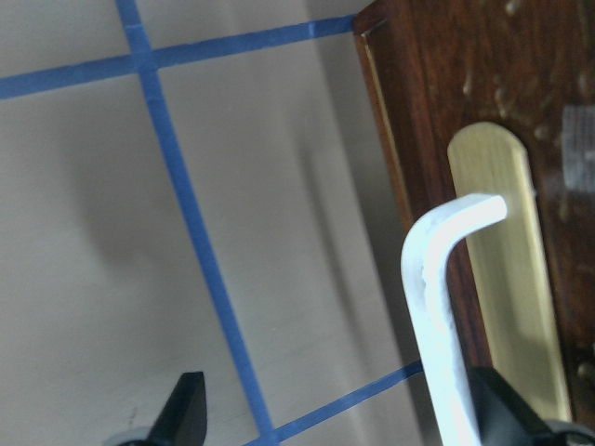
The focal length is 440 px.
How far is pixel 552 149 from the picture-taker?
140 millimetres

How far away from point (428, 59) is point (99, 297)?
0.694 feet

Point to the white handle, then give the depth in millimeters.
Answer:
[431, 298], 141 millimeters

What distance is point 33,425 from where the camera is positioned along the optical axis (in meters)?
0.243

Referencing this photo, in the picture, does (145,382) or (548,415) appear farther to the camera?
(145,382)

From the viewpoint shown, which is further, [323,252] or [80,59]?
[323,252]

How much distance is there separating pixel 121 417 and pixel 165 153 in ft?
0.520

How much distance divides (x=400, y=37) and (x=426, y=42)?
0.71 inches

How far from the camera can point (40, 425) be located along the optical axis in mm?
244

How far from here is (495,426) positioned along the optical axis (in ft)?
0.407

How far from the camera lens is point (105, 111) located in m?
0.237

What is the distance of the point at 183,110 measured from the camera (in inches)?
9.86

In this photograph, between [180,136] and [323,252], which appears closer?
[180,136]

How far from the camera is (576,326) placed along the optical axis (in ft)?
0.488

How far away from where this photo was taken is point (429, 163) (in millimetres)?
201

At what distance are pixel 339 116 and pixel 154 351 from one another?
0.186 meters

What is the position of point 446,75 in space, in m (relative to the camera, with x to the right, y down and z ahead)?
(0.057, -0.059, 0.175)

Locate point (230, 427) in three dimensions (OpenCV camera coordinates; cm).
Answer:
(-4.8, 13.2, 27.9)
